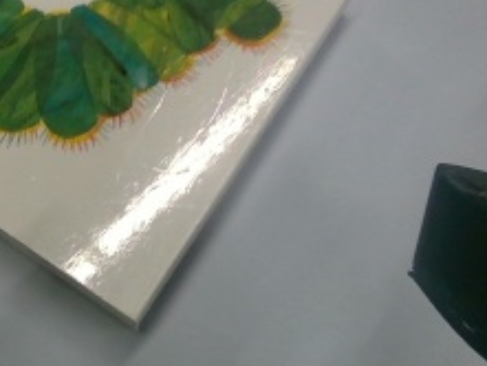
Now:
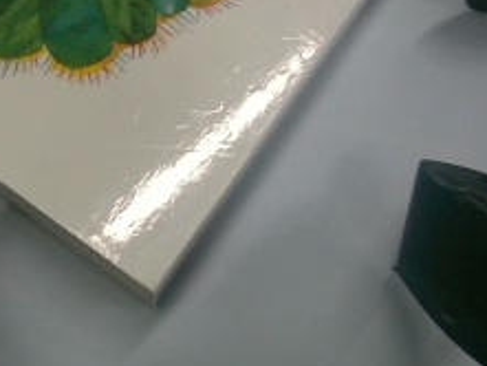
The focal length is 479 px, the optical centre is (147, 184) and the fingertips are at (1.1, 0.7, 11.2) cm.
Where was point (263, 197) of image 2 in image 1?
[224, 242]
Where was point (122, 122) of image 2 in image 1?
[106, 182]
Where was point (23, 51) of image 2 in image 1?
[24, 124]
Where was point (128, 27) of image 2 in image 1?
[109, 101]
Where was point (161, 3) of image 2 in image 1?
[136, 79]
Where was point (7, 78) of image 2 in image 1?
[12, 148]
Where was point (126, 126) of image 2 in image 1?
[110, 185]
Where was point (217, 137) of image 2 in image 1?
[183, 191]
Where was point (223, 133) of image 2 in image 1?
[188, 187]
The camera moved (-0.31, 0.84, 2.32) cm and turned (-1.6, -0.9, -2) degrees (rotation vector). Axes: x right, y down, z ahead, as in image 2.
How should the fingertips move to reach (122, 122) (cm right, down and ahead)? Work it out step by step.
In image 1: (106, 182)
Lens distortion: small
Corrected for the turn = (106, 182) rotated by (1.6, 0.9, 2) degrees = (114, 167)
Shift in y = 167 − 122 = 45 px
Pixels from centre = 167 − 184 = -17 px
Depth = (focal length × move down − pixels from centre × move ahead) / shift = (479 × 0.84 − (-17) × 2.32) / 45 = (402.36 − (-39.44)) / 45 = 441.8 / 45 = 9.8 cm
Right of the camera = (x − centre x) × depth / focal length = (122 − 147) × 9.8 / 479 = -0.5 cm
Down from the camera = (y − centre y) × depth / focal length = (122 − 184) × 9.8 / 479 = -1.3 cm
Offset = (right, down, depth) − fingertips = (-0.5, -1.3, 9.8) − (1.1, 0.7, 11.2) = (-1.6, -2.0, -1.4) cm
Would closing now pinch that exact spot? no
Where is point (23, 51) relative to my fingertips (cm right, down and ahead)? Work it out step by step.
In image 1: (24, 124)
Lens distortion: small
Corrected for the turn = (24, 124) rotated by (1.6, 0.9, 2) degrees = (34, 106)
Shift in y = 106 − 51 = 55 px
Pixels from centre = 106 − 184 = -78 px
Depth = (focal length × move down − pixels from centre × move ahead) / shift = (479 × 0.84 − (-78) × 2.32) / 55 = (402.36 − (-180.96)) / 55 = 583.32 / 55 = 10.6 cm
Right of the camera = (x − centre x) × depth / focal length = (23 − 147) × 10.6 / 479 = -2.7 cm
Down from the camera = (y − centre y) × depth / focal length = (51 − 184) × 10.6 / 479 = -2.9 cm
Offset = (right, down, depth) − fingertips = (-2.7, -2.9, 10.6) − (1.1, 0.7, 11.2) = (-3.8, -3.6, -0.6) cm
Would closing now pinch that exact spot? no
